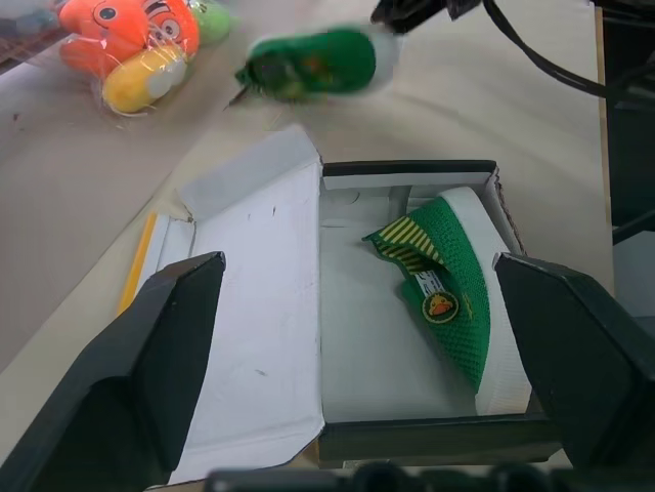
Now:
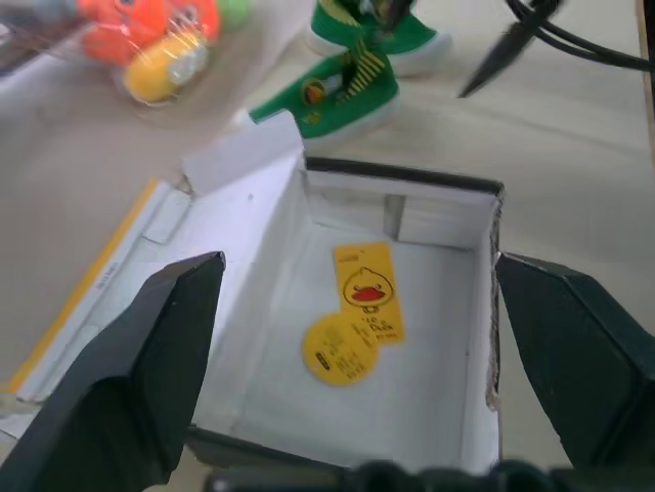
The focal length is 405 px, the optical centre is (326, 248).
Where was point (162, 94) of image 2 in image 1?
[140, 106]
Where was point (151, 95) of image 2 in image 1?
[129, 107]
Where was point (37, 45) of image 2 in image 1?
[15, 54]
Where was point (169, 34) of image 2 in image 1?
[148, 48]
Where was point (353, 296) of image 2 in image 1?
hidden
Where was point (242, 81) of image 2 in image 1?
[219, 95]
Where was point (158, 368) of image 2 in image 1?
on the gripper
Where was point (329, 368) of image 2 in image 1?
hidden
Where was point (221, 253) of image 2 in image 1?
on the gripper
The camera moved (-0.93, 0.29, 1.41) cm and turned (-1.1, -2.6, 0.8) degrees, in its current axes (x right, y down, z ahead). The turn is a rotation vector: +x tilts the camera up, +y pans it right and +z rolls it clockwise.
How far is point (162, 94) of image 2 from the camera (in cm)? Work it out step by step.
Match in image 1: (140, 106)
Lens distortion: small
Without the rotation = (140, 106) rotated by (1.1, 2.6, -0.8) degrees = (159, 103)
Disparity in y = 103 - 94 = 9 px, too small to triangulate
Estimated depth ≈ 36.8 cm
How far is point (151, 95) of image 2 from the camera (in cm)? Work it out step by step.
Match in image 1: (129, 107)
Lens distortion: small
Without the rotation = (129, 107) rotated by (1.1, 2.6, -0.8) degrees = (148, 104)
Disparity in y = 104 - 95 = 9 px, too small to triangulate
Estimated depth ≈ 36.5 cm
